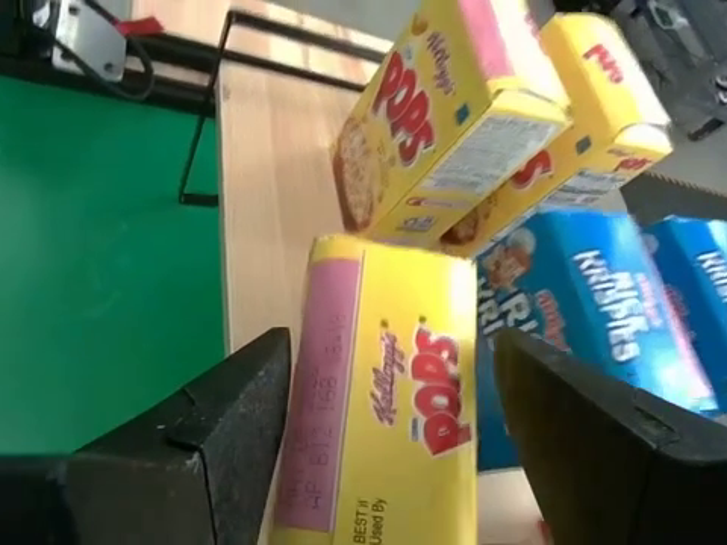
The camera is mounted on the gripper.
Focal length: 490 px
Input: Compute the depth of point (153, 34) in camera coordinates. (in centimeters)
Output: 42.3 centimeters
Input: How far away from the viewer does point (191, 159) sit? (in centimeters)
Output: 38.1 centimeters
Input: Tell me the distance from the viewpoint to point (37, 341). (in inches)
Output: 12.1 inches
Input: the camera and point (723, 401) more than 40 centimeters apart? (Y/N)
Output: N
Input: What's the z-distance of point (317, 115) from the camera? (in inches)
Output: 11.7 inches
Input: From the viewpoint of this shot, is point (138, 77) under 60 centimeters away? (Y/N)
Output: Y
